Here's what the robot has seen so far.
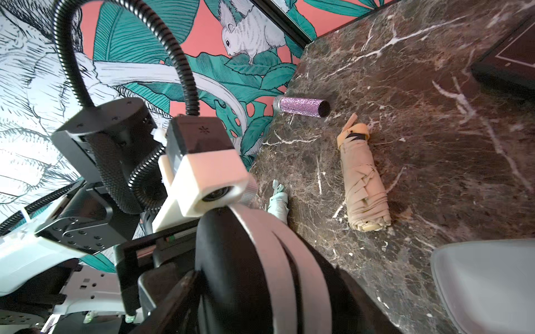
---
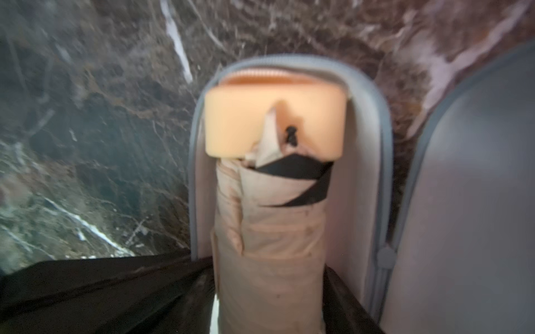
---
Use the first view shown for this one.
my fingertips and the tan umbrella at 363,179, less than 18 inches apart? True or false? true
